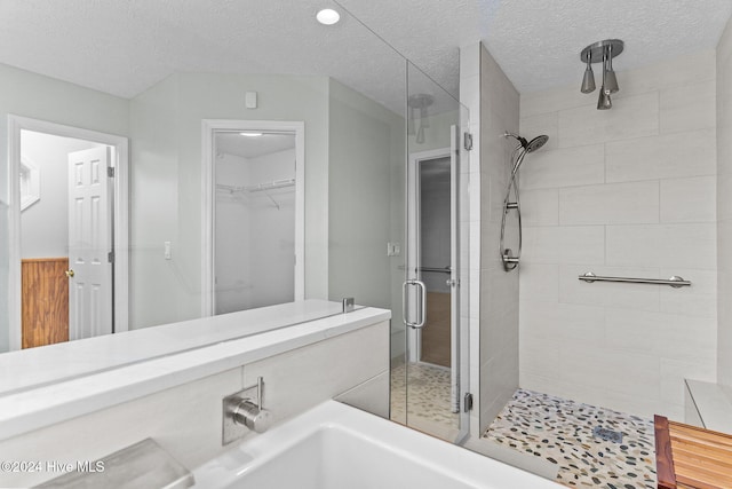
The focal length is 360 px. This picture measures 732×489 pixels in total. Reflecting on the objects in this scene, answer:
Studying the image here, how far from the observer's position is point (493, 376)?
7.51 feet

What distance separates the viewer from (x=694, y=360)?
221 centimetres

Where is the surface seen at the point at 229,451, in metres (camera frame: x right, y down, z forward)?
(-0.29, 0.44, 0.78)

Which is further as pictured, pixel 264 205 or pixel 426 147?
pixel 426 147

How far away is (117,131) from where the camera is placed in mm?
783

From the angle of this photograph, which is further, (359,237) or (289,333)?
(359,237)

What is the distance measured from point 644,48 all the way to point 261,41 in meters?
2.28

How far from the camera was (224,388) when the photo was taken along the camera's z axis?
79 cm

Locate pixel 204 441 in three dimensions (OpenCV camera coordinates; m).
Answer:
(-0.33, 0.40, 0.74)

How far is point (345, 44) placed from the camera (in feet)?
4.60

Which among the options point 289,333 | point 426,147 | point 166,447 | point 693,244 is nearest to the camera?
point 166,447

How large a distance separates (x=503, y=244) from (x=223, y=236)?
198 cm

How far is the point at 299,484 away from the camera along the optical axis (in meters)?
0.82

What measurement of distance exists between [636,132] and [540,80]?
71cm

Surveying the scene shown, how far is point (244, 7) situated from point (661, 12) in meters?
2.01

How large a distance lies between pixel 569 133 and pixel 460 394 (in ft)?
6.47

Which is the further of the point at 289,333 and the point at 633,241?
the point at 633,241

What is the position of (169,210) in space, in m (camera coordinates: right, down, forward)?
(-0.47, -0.08, 0.88)

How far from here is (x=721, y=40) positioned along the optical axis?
2.03 meters

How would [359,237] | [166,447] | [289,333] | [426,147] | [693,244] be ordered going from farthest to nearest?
[693,244] → [426,147] → [359,237] → [289,333] → [166,447]

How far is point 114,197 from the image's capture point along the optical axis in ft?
2.54

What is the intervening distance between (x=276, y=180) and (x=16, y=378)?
717 mm

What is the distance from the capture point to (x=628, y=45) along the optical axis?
6.93 feet
